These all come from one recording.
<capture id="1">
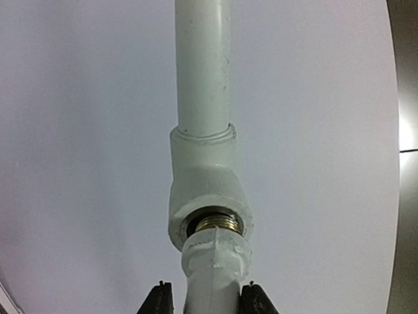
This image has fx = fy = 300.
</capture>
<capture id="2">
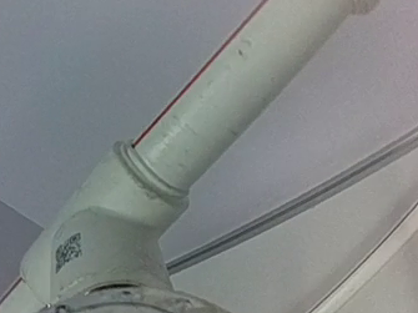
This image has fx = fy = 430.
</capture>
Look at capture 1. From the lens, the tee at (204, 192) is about 12.4 cm away.
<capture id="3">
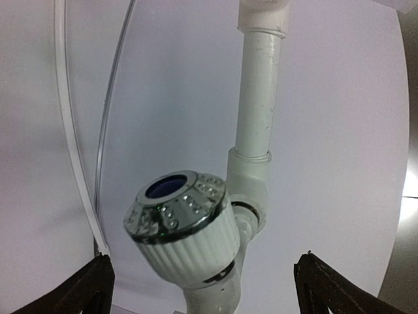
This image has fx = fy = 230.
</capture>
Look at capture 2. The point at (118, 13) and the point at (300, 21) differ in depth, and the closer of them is the point at (300, 21).
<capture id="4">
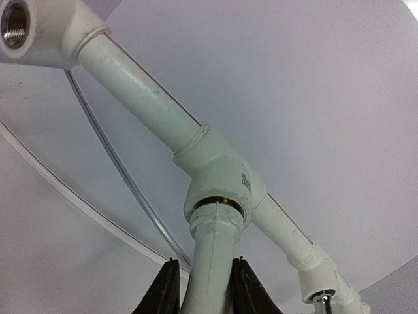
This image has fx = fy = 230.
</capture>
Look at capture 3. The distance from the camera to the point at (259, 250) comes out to 56.9 cm.
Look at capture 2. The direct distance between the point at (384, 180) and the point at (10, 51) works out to 57.0 cm.
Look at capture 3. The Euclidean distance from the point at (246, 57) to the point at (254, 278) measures 60.8 cm.
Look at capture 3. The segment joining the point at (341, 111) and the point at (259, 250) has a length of 44.7 cm.
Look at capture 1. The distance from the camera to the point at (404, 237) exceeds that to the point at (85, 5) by 20.7 cm.
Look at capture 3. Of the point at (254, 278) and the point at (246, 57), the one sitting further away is the point at (254, 278).
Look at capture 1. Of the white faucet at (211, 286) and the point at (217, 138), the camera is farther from the point at (217, 138).
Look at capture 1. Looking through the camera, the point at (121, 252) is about 52.3 cm away.
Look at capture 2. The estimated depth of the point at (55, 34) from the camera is 54.6 cm.
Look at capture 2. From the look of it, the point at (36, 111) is 64.4 cm from the camera.
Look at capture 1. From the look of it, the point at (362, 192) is 60.7 cm from the camera.
